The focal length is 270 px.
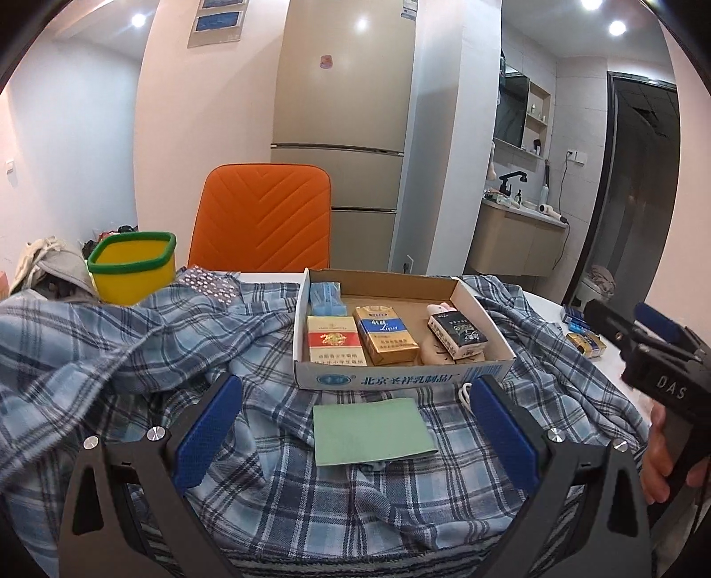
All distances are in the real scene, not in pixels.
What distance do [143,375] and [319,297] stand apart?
23.0cm

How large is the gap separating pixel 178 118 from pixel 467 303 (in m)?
1.636

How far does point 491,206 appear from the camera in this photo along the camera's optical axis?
1.257 m

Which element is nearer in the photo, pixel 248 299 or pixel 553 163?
pixel 248 299

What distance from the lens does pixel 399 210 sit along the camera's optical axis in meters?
1.617

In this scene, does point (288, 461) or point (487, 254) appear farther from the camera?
point (487, 254)

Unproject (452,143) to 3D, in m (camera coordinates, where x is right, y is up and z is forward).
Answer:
(0.446, 0.692, 1.039)

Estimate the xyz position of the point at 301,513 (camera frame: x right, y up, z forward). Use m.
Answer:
(-0.037, -0.154, 0.147)

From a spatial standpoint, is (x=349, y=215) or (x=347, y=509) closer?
(x=347, y=509)

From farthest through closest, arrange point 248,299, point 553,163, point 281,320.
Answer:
point 553,163 → point 248,299 → point 281,320

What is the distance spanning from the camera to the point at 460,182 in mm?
1141

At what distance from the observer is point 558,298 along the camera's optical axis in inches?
64.77

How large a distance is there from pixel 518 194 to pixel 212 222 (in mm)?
1929

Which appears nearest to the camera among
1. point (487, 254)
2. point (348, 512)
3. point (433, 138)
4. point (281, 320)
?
point (348, 512)

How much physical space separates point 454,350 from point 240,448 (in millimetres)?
231

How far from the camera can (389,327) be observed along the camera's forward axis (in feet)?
1.058

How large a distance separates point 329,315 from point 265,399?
0.451ft

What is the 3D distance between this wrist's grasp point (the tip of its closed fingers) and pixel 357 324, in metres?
0.204

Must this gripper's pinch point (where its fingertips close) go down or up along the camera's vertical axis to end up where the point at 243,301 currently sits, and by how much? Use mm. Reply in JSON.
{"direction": "up", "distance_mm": 28}

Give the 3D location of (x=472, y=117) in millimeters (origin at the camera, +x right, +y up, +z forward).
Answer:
(550, 834, 979)

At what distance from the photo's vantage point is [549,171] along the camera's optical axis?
1.571 m

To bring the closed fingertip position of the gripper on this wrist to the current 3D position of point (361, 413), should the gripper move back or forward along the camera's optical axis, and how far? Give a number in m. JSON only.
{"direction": "forward", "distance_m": 0.093}

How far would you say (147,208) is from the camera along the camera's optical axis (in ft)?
4.048

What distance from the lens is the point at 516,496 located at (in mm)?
154

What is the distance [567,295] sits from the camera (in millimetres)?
1577

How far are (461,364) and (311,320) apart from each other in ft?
0.556

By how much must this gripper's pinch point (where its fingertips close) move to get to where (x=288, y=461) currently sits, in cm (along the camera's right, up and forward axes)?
(-5.0, -9.1, 4.7)
